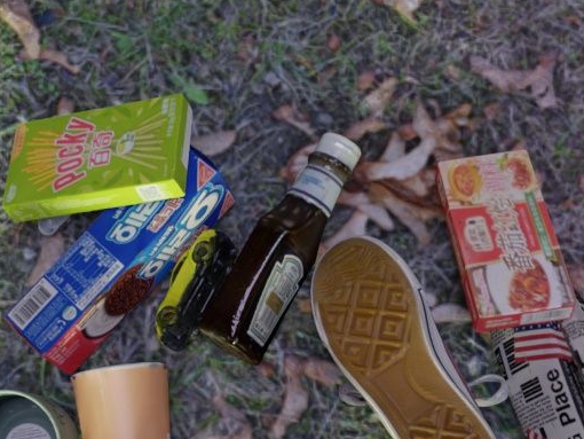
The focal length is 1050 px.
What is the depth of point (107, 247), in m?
0.829
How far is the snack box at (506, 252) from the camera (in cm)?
83.6
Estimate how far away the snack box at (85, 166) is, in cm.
85.6
